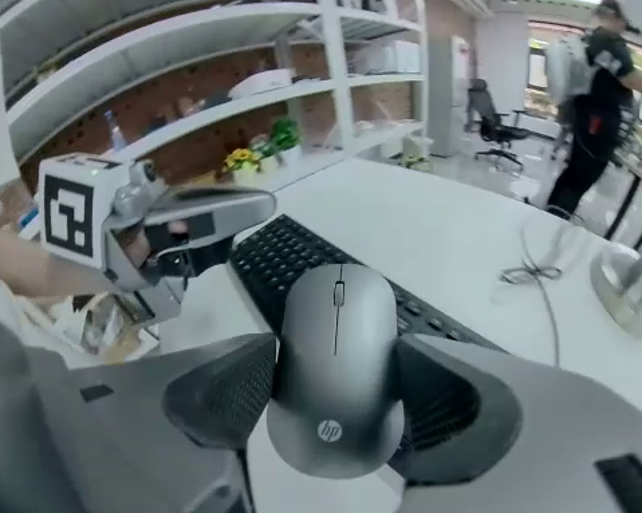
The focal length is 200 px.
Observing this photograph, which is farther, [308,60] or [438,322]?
[308,60]

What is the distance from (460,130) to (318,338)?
319.7cm

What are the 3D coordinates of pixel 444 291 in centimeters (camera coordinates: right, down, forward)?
(14.5, 4.4, 21.6)

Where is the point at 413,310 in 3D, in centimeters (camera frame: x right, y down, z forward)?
(9.0, 5.5, 18.8)

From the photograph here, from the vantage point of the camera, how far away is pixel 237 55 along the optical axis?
948 millimetres

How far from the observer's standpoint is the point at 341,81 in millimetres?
854

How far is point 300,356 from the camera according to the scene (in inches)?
3.73

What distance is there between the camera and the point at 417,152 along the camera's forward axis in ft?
5.488

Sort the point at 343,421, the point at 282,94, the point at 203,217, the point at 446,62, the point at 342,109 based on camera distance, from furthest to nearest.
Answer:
the point at 446,62 > the point at 342,109 > the point at 282,94 > the point at 203,217 > the point at 343,421

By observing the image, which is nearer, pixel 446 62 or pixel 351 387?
pixel 351 387

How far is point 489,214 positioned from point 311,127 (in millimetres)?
1712

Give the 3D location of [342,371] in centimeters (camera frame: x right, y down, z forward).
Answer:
(0.9, 5.3, 8.7)

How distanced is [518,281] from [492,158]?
9.634ft

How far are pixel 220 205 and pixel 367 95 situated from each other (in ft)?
7.470

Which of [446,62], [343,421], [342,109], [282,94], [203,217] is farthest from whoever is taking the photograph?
[446,62]

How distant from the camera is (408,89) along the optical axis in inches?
74.54

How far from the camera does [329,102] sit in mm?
1507

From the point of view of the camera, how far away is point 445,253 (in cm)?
25.1

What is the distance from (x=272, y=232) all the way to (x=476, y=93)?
2972 millimetres

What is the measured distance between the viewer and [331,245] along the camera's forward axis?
0.288 meters

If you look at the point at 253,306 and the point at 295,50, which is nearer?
the point at 253,306

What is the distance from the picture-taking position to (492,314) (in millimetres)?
177

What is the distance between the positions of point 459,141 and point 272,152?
8.663ft
